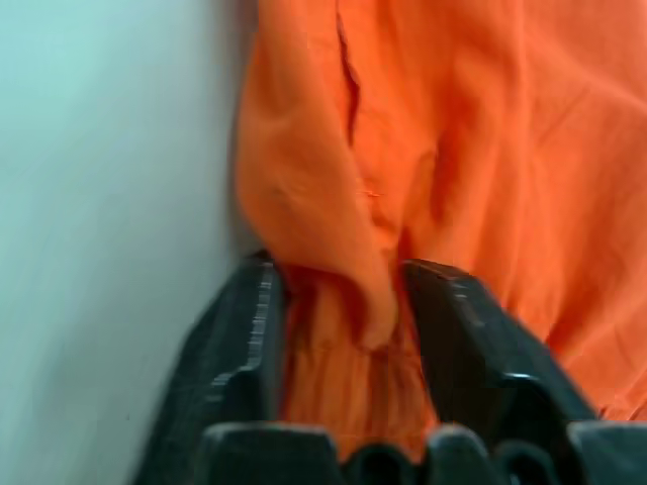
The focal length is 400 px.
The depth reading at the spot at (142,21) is nine centimetres.
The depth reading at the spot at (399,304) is ten centimetres.
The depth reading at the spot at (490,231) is eleven centimetres.
